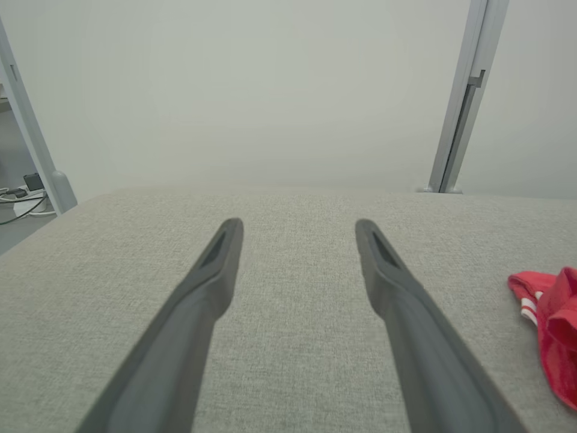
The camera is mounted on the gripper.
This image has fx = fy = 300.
Measured from the camera, the farther of the spot at pixel <99, 184> and the spot at pixel <497, 371> is the spot at pixel <99, 184>.
Measured from the camera, the farther of the spot at pixel <228, 392> and the spot at pixel <559, 15> is the spot at pixel <559, 15>.
Measured from the camera, the farther of the spot at pixel <91, 189> and the spot at pixel <487, 85> is the spot at pixel <91, 189>.
The 3D distance between the spot at pixel <290, 236> and the spot at pixel <91, 189> comes to 80.3 cm.
